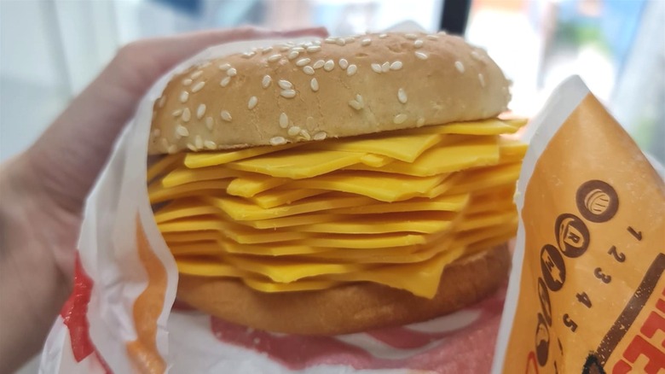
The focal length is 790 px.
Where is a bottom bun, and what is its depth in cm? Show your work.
Position in the image: (346, 300)
Endpoints: (182, 300), (505, 277)
Size in the image = √((505 - 182)² + (300 - 277)²) = 324 px
Actual size ≈ 10.1 cm
Depth = focal length × actual size / size in the image = 790 × 10.1 / 324 = 24.6 cm
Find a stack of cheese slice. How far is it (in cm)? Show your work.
Position in the image: (340, 206)
Endpoints: (159, 224), (511, 190)
Size in the image = √((511 - 159)² + (224 - 190)²) = 354 px
Actual size ≈ 10.7 cm
Depth = focal length × actual size / size in the image = 790 × 10.7 / 354 = 23.9 cm
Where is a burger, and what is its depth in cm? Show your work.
Position in the image: (337, 181)
Endpoints: (150, 196), (518, 166)
Size in the image = √((518 - 150)² + (196 - 166)²) = 369 px
Actual size ≈ 11.2 cm
Depth = focal length × actual size / size in the image = 790 × 11.2 / 369 = 24.0 cm
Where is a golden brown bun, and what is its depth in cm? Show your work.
Position in the image: (330, 94)
Endpoints: (156, 112), (501, 73)
Size in the image = √((501 - 156)² + (112 - 73)²) = 347 px
Actual size ≈ 10.4 cm
Depth = focal length × actual size / size in the image = 790 × 10.4 / 347 = 23.7 cm
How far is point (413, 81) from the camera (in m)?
0.23
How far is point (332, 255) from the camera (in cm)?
24.1
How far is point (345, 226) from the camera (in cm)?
23.4
